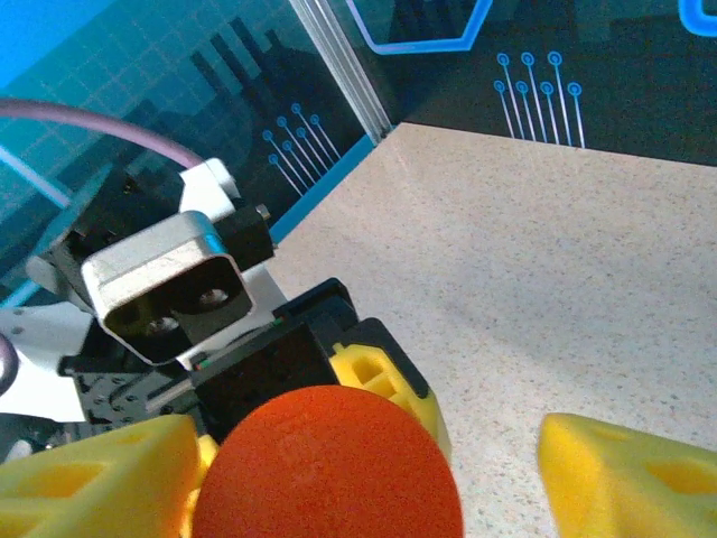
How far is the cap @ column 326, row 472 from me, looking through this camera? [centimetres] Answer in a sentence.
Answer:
The estimated depth of the cap @ column 326, row 472 from the camera is 8.0 cm.
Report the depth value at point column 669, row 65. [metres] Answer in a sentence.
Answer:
Point column 669, row 65 has a depth from the camera of 0.418 m.
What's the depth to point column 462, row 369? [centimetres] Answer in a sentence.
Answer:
Looking through the camera, point column 462, row 369 is about 45.5 cm away.
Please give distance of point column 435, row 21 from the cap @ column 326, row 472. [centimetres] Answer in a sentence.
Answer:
As the crow flies, point column 435, row 21 to the cap @ column 326, row 472 is 64.6 cm.
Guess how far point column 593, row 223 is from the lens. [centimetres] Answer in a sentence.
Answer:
Point column 593, row 223 sits 48.8 cm from the camera.
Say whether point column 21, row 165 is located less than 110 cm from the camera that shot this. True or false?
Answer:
True
